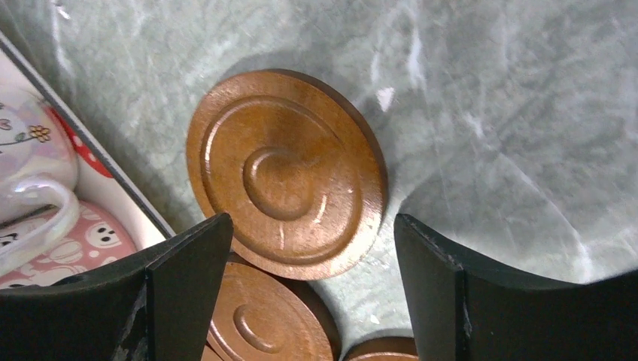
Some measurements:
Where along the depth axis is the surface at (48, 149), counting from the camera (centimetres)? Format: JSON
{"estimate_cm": 21.0}
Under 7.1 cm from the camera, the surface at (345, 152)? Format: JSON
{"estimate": false}
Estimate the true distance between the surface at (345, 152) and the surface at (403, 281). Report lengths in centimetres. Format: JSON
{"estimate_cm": 5.9}
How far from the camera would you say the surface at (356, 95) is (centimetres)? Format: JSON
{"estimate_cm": 13.8}
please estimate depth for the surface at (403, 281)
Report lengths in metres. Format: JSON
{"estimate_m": 0.132}
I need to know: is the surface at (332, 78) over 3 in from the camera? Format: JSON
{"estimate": true}
